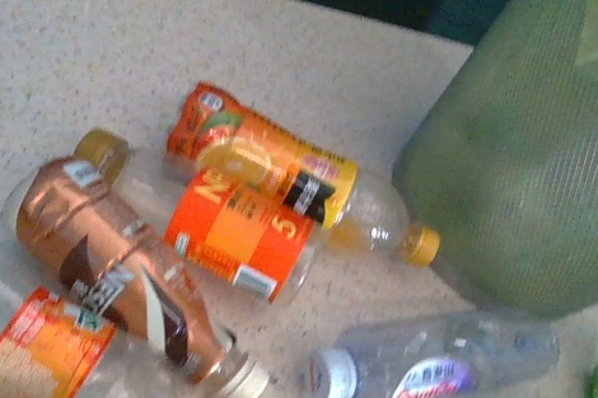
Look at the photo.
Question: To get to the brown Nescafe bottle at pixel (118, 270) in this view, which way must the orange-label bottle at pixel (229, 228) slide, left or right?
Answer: left

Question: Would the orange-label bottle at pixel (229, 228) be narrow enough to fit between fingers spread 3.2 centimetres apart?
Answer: no

